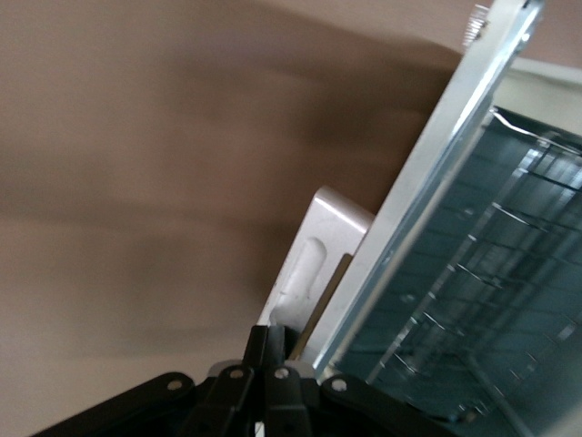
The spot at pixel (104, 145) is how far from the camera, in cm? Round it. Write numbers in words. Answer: Twenty-two centimetres.
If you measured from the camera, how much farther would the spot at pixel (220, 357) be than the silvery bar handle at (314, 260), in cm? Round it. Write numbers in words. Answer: Nineteen centimetres.
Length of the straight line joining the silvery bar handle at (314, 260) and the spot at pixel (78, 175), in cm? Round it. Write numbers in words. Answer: Seventeen centimetres.
